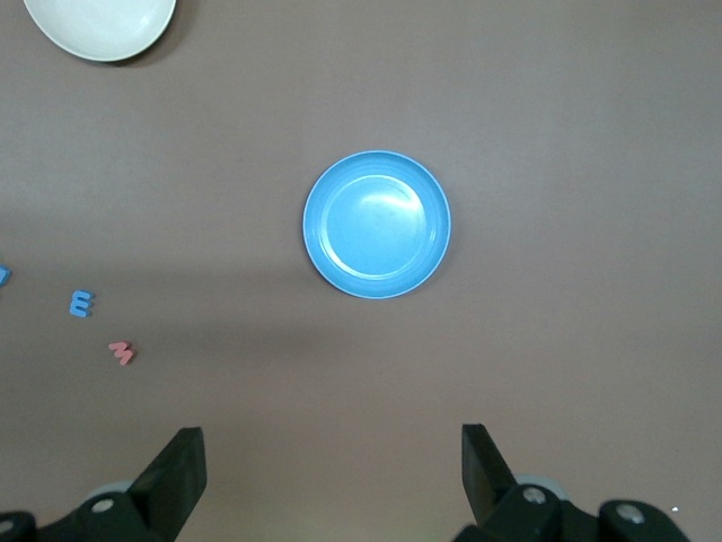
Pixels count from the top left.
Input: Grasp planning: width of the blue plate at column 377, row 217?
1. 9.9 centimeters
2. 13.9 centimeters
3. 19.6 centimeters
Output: 3
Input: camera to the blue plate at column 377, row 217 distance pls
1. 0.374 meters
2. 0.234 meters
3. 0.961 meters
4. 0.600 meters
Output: 4
